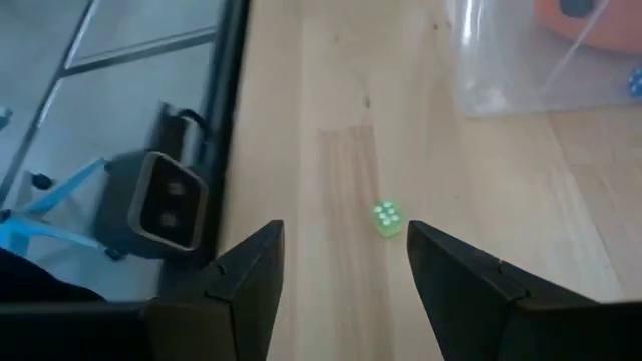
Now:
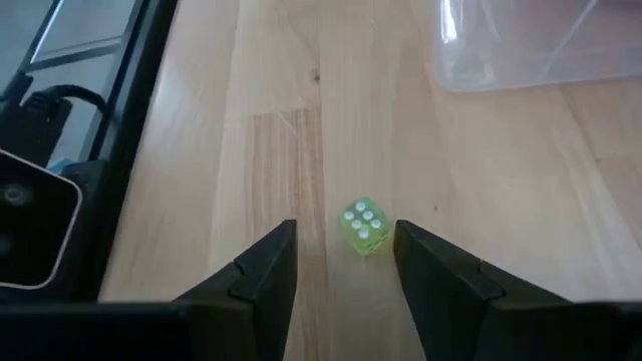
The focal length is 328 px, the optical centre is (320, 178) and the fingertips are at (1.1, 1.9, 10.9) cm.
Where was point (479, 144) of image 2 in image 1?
[490, 158]
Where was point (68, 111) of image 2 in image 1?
[185, 128]
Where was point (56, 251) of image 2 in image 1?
[193, 224]
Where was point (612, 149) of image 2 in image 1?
[582, 160]
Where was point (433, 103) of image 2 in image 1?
[457, 125]
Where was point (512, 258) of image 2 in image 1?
[504, 244]
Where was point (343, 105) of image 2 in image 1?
[391, 128]
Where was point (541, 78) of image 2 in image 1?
[535, 106]
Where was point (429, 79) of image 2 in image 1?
[453, 106]
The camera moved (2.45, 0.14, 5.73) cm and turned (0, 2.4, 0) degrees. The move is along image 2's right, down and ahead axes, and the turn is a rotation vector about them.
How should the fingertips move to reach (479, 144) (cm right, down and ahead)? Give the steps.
Same point in image 1: (490, 158)
Lens distortion: small
With the camera's turn undone = (490, 158) rotated by (0, -2.4, 0) degrees = (473, 158)
Shift in y = 158 − 144 = 14 px
Pixels from centre = 158 − 178 = -20 px
Depth = (focal length × move down − pixels from centre × move ahead) ÷ shift = (328 × 0.14 − (-20) × 5.73) ÷ 14 = (45.92 − (-114.6)) ÷ 14 = 160.52 ÷ 14 = 11.5 cm
Right of the camera = (x − centre x) × depth ÷ focal length = (479 − 320) × 11.5 ÷ 328 = 5.6 cm
Down from the camera = (y − centre y) × depth ÷ focal length = (144 − 178) × 11.5 ÷ 328 = -1.2 cm
From the fingertips = (right, down, depth) − fingertips = (5.6, -1.2, 11.5) − (1.1, 1.9, 10.9) = (4.5, -3.1, 0.6) cm
Would closing now pinch that exact spot? no
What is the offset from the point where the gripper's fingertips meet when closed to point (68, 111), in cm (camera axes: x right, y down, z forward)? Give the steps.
Same point in image 1: (185, 128)
Lens distortion: small
With the camera's turn undone = (185, 128) rotated by (0, -2.4, 0) degrees = (169, 127)
Shift in x = 169 − 68 = 101 px
Pixels from centre = 169 − 320 = -151 px
Depth = (focal length × move right − pixels from centre × move ahead) ÷ shift = (328 × 2.45 − (-151) × 5.73) ÷ 101 = (803.6 − (-865.23)) ÷ 101 = 1668.83 ÷ 101 = 16.5 cm
Right of the camera = (x − centre x) × depth ÷ focal length = (68 − 320) × 16.5 ÷ 328 = -12.7 cm
Down from the camera = (y − centre y) × depth ÷ focal length = (111 − 178) × 16.5 ÷ 328 = -3.4 cm
From the fingertips = (right, down, depth) − fingertips = (-12.7, -3.4, 16.5) − (1.1, 1.9, 10.9) = (-13.8, -5.3, 5.6) cm
Would closing now pinch that exact spot? no
